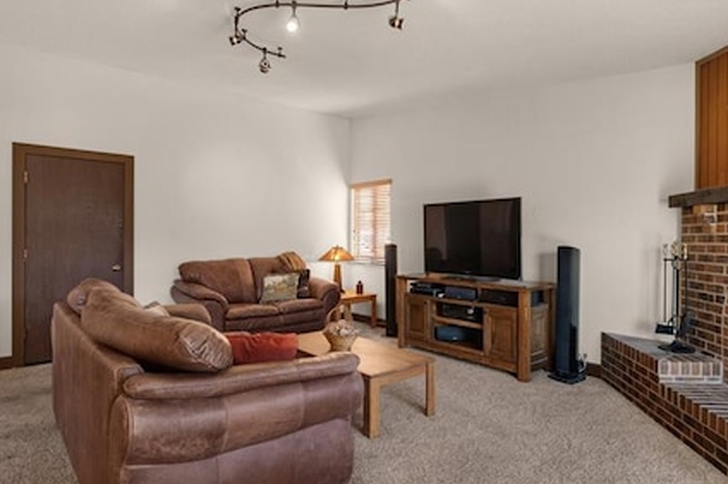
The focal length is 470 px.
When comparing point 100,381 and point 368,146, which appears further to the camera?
point 368,146

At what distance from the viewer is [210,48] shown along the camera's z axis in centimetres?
397

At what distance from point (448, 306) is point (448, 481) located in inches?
94.6

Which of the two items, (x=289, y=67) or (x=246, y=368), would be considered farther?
(x=289, y=67)

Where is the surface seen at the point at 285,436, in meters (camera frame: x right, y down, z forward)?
(-0.30, 0.77, 1.91)

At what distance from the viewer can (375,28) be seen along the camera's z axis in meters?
3.37

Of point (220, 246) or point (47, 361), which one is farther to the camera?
point (220, 246)

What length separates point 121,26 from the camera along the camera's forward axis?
3.57 meters

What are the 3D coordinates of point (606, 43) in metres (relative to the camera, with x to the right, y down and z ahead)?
(1.79, -1.46, 3.36)

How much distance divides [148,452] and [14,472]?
1456 millimetres

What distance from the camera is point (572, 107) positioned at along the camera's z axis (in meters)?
4.20

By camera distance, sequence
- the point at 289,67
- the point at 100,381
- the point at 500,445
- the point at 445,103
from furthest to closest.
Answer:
the point at 445,103 > the point at 289,67 > the point at 500,445 > the point at 100,381

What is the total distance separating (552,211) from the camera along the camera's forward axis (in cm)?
433

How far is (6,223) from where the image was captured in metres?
4.18

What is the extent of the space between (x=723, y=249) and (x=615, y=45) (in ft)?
5.41

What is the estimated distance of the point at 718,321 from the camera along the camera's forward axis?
309 centimetres

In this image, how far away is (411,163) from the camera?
565 cm

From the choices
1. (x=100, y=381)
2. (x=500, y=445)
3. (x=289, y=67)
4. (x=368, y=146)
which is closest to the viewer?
(x=100, y=381)

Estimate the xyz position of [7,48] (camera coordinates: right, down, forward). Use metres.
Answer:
(-2.94, -1.61, 4.14)

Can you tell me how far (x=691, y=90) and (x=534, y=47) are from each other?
1305 millimetres

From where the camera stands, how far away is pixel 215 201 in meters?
5.33

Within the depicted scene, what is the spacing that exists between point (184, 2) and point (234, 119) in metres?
2.34

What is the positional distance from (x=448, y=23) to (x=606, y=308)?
2690mm
